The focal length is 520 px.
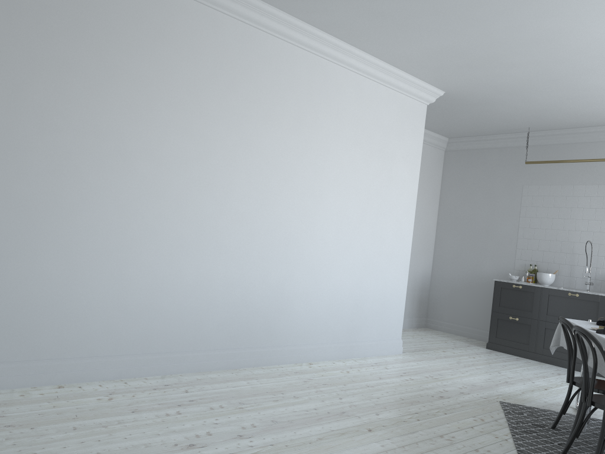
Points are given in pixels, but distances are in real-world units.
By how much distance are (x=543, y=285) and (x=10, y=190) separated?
21.5 feet

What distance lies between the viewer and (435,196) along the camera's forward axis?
30.4 feet

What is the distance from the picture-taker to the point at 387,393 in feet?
15.2

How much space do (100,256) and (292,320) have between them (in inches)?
82.4

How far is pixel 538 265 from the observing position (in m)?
7.91

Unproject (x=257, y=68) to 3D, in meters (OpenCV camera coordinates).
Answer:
(-0.42, -1.48, 4.88)

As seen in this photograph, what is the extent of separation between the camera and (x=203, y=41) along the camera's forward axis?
450 cm

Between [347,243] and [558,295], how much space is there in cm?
328

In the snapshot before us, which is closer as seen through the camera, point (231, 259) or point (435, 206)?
point (231, 259)

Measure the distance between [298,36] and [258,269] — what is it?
2.30 m

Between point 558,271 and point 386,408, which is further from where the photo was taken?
point 558,271

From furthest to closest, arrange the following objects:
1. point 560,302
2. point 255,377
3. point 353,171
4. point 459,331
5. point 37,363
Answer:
point 459,331 → point 560,302 → point 353,171 → point 255,377 → point 37,363

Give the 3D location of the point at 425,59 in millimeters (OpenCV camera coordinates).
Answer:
(1318, -1801, 5633)

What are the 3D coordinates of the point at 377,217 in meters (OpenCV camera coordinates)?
(0.88, -0.11, 6.14)

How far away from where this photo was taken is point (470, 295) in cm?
869

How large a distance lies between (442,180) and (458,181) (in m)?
0.33

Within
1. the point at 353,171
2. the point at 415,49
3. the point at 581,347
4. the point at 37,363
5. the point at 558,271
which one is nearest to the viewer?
the point at 581,347

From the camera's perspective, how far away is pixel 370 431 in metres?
3.61

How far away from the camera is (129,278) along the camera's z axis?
4.17 m

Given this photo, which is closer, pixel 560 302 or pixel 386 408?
pixel 386 408

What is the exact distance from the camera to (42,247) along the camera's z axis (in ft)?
12.2

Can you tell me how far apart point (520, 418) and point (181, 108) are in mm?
3821

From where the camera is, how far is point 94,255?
157 inches
